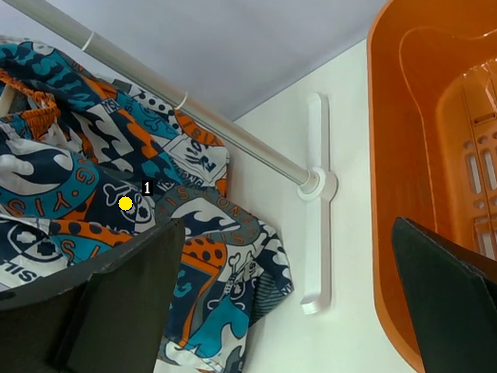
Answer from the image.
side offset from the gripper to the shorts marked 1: left: 7.7 in
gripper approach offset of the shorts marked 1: 7.3 in
